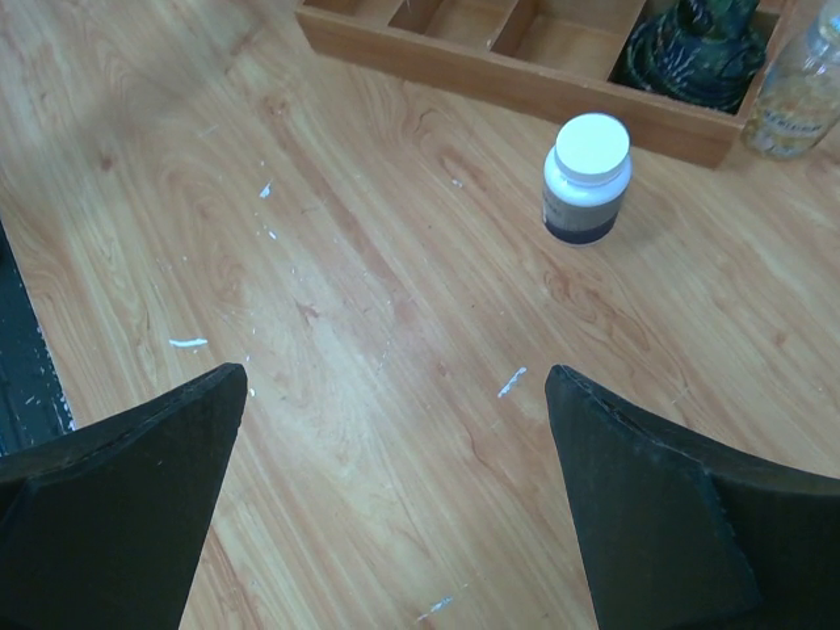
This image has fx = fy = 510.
> Do you know how wide the jar at [587, 171] is (millimeters)?
47mm
> Estimate how far from the lens the jar at [587, 171] is. Use millimeters.
277mm
> What is the direct line distance between the wooden tray at [567, 45] and the jar at [587, 171] (millimeters)?
183mm
